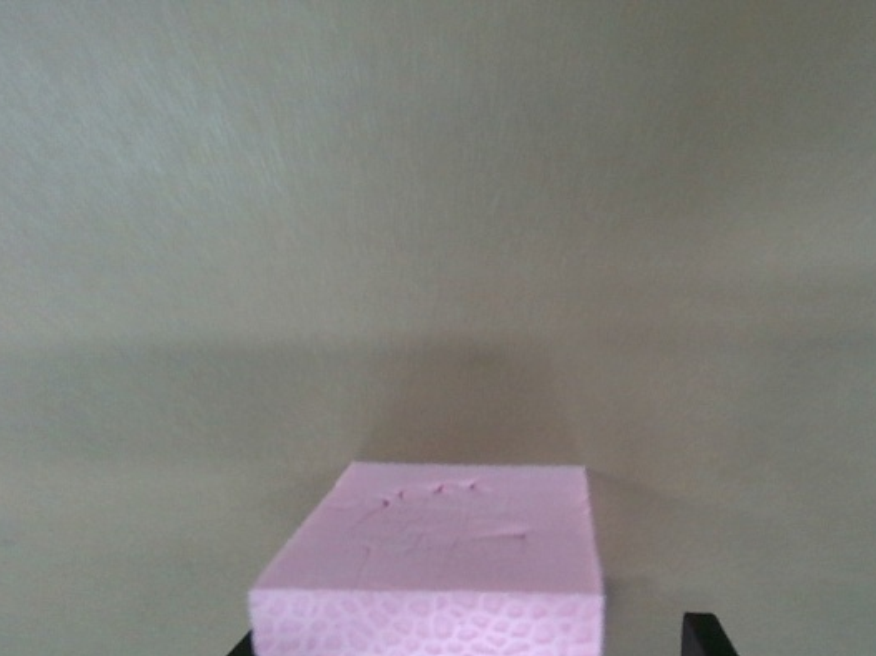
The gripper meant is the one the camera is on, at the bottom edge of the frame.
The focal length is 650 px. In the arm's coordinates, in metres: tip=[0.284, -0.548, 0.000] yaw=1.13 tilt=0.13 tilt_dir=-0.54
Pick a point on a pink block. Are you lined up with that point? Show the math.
Pink block: pixel (429, 613)
Going straight down, the gripper lands at: (493, 631)
Offset right in the picture: about -0.005 m
Offset up in the picture: about 0.039 m
Picture right, in the arm's axes = (cos(yaw), sin(yaw)) = (cos(1.13), sin(1.13)) = (0.427, 0.904)
Picture up, in the arm's axes = (-sin(yaw), cos(yaw)) = (-0.904, 0.427)
Move = offset right * picture right + offset up * picture up = -0.005 * (0.427, 0.904) + 0.039 * (-0.904, 0.427) = (-0.037, 0.012) m
New position = tip + move = (0.284, -0.548) + (-0.037, 0.012) = (0.247, -0.536) m
Distance to move = sqrt((-0.037)^2 + 0.012^2) = 0.039 m
Lined up (within 0.02 m)? 0.039 >= 0.02, so no
